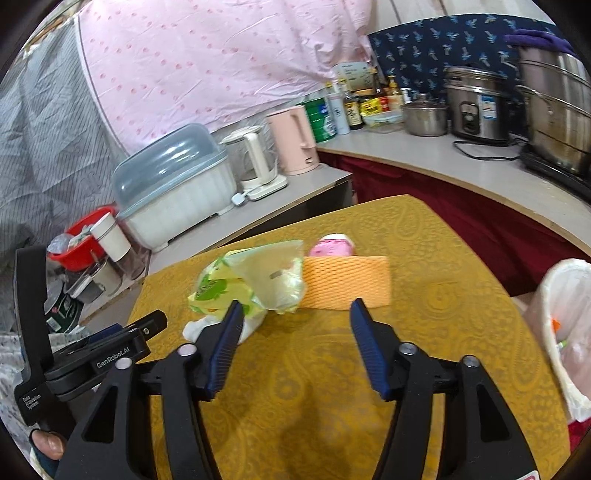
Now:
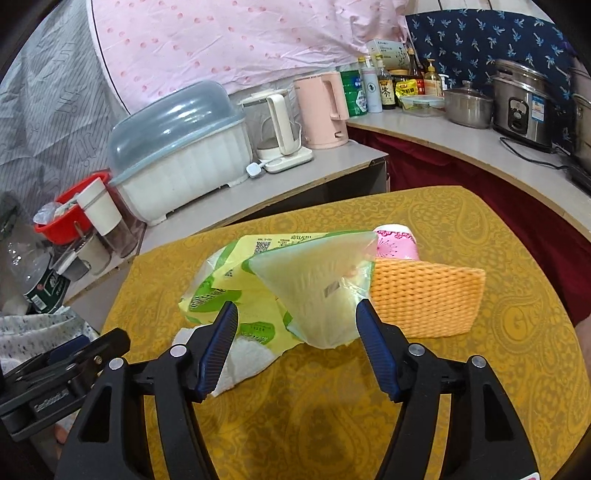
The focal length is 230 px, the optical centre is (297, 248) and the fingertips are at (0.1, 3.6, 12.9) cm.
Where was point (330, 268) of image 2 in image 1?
[271, 263]
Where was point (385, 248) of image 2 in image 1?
[325, 251]
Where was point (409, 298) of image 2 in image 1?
[334, 281]
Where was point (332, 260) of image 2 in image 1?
[272, 258]
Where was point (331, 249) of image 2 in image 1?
[269, 252]
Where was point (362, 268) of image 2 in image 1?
[295, 262]
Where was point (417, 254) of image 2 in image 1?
[350, 253]
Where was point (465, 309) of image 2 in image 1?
[378, 286]
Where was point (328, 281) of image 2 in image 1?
[272, 270]
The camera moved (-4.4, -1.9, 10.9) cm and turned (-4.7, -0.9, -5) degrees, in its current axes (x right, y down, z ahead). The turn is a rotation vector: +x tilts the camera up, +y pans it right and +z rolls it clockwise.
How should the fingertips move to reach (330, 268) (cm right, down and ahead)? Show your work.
Match in image 1: (271, 263)
Lens distortion: small
Corrected for the turn = (271, 263) rotated by (4.7, 0.9, 5) degrees = (274, 242)
Parallax in x = 274 - 330 = -56 px
Pixels from centre = 274 - 297 = -23 px
Depth = (focal length × move right - pixels from centre × move ahead) / parallax = (230 × (-4.4) - (-23) × 10.9) / (-56) = (-1012 - (-250.7)) / (-56) = -761.3 / (-56) = 13.6 cm
Right of the camera = (x - centre x) × depth / focal length = (330 - 297) × 13.6 / 230 = 2.0 cm
Down from the camera = (y - centre y) × depth / focal length = (268 - 248) × 13.6 / 230 = 1.2 cm
Offset = (right, down, depth) - fingertips = (2.0, 1.2, 13.6) - (0.1, 3.6, 12.9) = (1.9, -2.4, 0.7) cm
Would the fingertips close on that exact spot? no
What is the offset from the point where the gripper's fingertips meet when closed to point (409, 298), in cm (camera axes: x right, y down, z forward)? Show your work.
Match in image 1: (334, 281)
Lens distortion: too large to triangulate
Depth by eye ≈ 16.6 cm
Right of the camera ≈ 9.1 cm
Down from the camera ≈ 4.0 cm
Offset = (right, down, depth) - fingertips = (9.1, 4.0, 16.6) - (0.1, 3.6, 12.9) = (9.0, 0.4, 3.7) cm
Would the fingertips close on that exact spot? no
